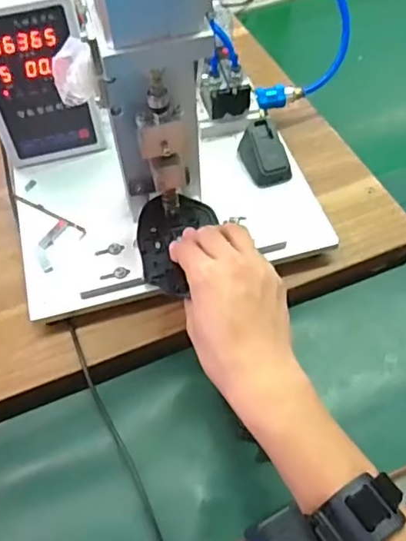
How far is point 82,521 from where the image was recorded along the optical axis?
457 mm

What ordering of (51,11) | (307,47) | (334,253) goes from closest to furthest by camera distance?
(51,11) < (334,253) < (307,47)

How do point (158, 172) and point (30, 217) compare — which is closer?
point (158, 172)

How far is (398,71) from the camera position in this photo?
1238mm

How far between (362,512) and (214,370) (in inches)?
5.15

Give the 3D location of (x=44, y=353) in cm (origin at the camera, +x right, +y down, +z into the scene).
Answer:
(-14.9, 7.9, 51.4)

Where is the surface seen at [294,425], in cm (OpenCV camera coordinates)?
(6.0, 10.3, 36.4)

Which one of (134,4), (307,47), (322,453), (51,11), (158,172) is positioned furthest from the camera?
(307,47)

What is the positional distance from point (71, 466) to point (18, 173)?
12.90 inches

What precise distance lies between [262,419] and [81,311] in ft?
0.725

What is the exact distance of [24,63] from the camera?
53.2 centimetres

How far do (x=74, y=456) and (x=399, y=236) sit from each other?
0.384 m

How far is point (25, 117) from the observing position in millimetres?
573

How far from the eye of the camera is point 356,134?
52.46 inches

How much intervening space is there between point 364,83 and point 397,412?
0.962m

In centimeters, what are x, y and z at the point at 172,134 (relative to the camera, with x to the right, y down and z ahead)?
(-2.6, -11.4, 46.4)

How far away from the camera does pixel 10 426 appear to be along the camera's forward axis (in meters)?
0.495

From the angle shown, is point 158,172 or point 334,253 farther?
point 334,253

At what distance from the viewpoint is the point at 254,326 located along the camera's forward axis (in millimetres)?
393

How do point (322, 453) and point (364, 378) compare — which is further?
point (364, 378)

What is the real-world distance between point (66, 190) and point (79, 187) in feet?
0.048

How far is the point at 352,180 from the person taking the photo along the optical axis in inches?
24.26

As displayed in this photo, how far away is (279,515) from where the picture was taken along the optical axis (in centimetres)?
32.4
